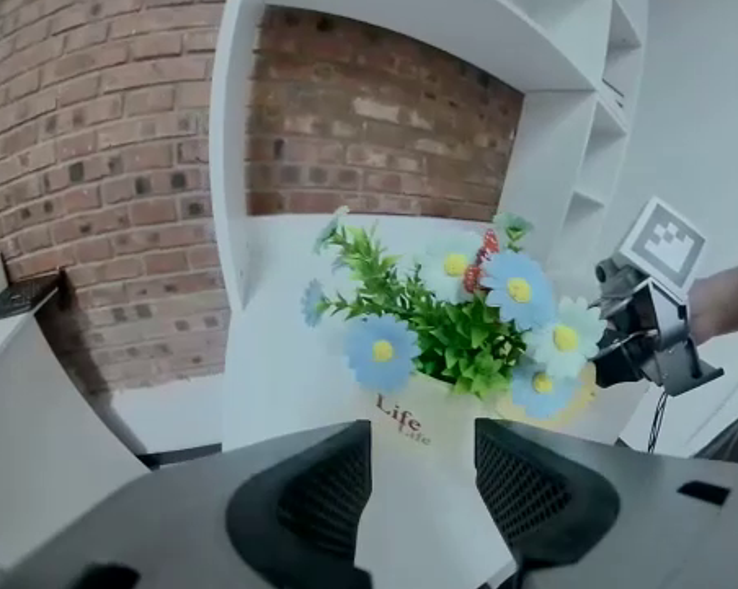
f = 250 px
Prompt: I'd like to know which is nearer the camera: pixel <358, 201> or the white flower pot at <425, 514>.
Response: The white flower pot at <425, 514>.

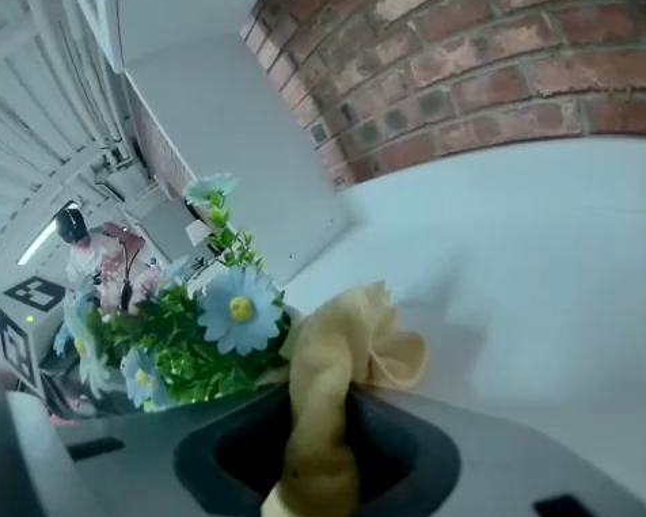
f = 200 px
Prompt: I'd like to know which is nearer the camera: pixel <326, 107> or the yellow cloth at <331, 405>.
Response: The yellow cloth at <331, 405>.

